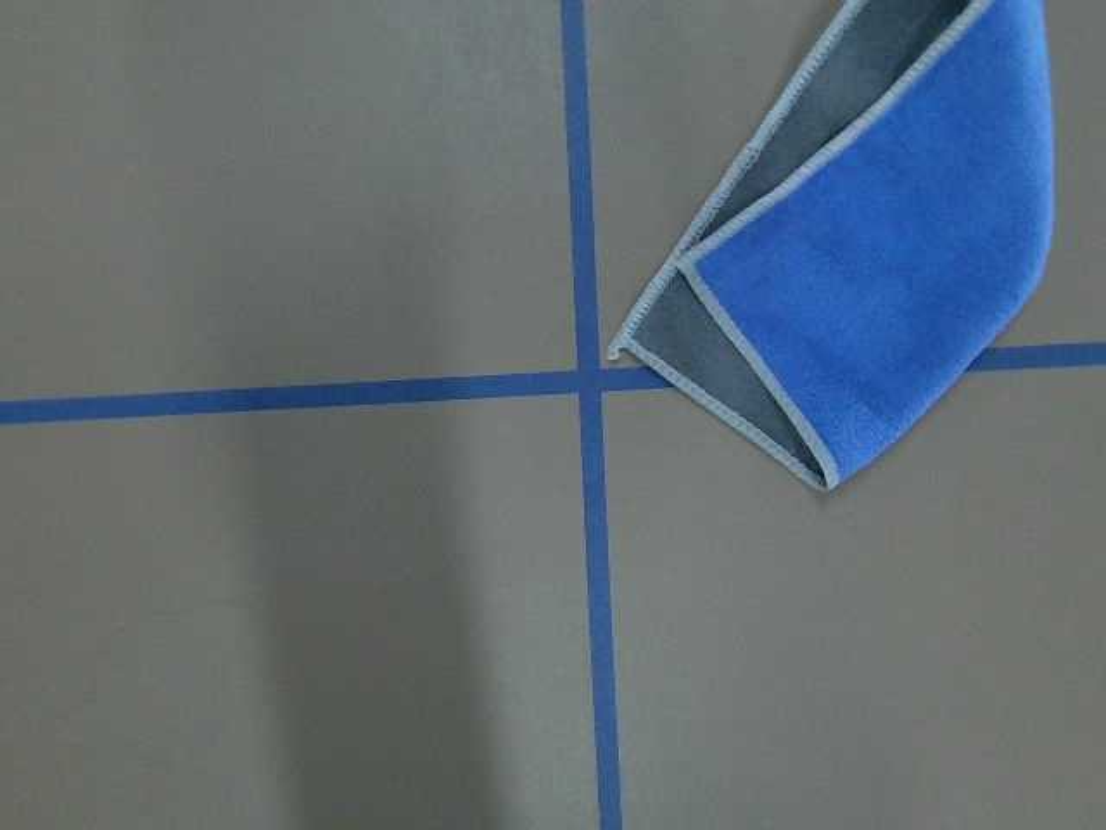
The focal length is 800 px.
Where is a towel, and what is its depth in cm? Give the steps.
Pixel: (870, 241)
Endpoints: (758, 132), (1017, 311)
Apparent size = √((1017 − 758)² + (311 − 132)²) = 315 px
True size ≈ 13.2 cm
Distance = focal length × true size / apparent size = 800 × 13.2 / 315 = 33.5 cm
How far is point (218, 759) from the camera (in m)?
0.360
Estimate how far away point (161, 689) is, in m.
0.360
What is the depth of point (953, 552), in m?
0.354
